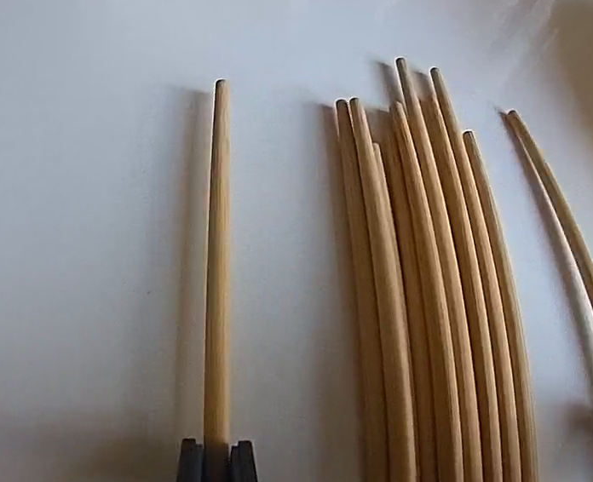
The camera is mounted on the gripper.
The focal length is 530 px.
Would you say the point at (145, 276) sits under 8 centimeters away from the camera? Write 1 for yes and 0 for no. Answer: 0
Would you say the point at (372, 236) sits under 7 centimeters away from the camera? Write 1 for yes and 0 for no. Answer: 0
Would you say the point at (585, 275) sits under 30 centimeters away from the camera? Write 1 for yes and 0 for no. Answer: 1
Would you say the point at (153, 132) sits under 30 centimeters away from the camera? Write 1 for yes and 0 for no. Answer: 1
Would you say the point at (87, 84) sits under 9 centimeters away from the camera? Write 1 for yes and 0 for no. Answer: 0
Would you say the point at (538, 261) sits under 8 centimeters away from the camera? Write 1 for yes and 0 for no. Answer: 0
